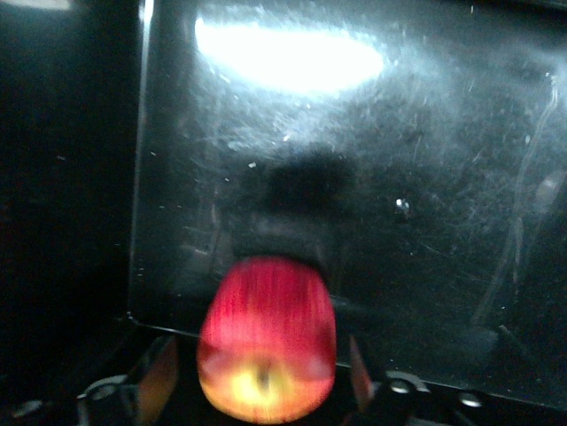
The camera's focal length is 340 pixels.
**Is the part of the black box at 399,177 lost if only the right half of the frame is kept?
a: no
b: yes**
a

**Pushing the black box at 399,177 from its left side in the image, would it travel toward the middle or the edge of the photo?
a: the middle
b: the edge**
b

